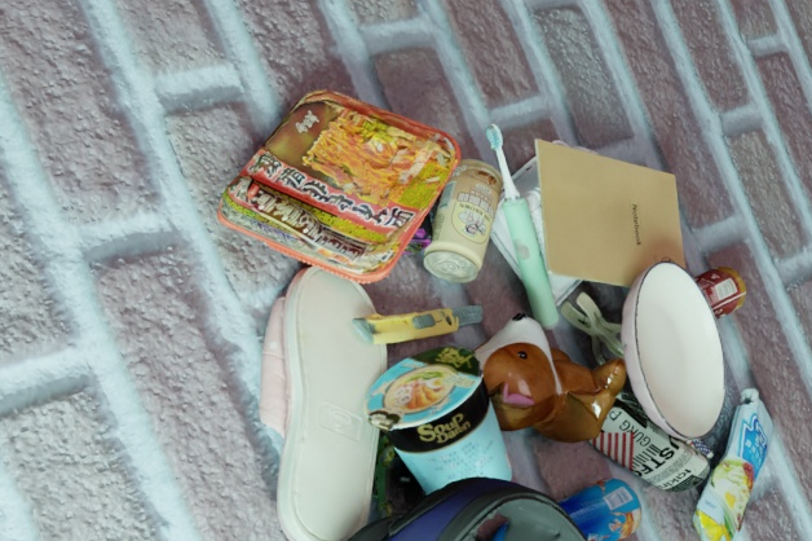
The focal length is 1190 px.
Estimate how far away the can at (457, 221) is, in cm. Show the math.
Edges: (479, 160), (445, 281)
Physical size parallel to the image plane ≈ 12.6 cm
Size in the image = √((479 − 445)² + (281 − 160)²) = 126 px
Distance from the camera = focal length × physical size ÷ size in the image = 1190 × 12.6 ÷ 126 = 119.0 cm
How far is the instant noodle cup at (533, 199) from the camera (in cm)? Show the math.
Edges: (556, 141), (568, 295)
Physical size parallel to the image plane ≈ 16.7 cm
Size in the image = √((568 − 556)² + (295 − 141)²) = 154 px
Distance from the camera = focal length × physical size ÷ size in the image = 1190 × 16.7 ÷ 154 = 129.0 cm
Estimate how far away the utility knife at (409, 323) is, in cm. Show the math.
Edges: (355, 331), (482, 319)
Physical size parallel to the image plane ≈ 12.2 cm
Size in the image = √((482 − 355)² + (331 − 319)²) = 128 px
Distance from the camera = focal length × physical size ÷ size in the image = 1190 × 12.2 ÷ 128 = 113.4 cm
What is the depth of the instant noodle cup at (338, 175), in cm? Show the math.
Edges: (256, 149), (421, 226)
Physical size parallel to the image plane ≈ 16.2 cm
Size in the image = √((421 − 256)² + (226 − 149)²) = 182 px
Distance from the camera = focal length × physical size ÷ size in the image = 1190 × 16.2 ÷ 182 = 105.9 cm
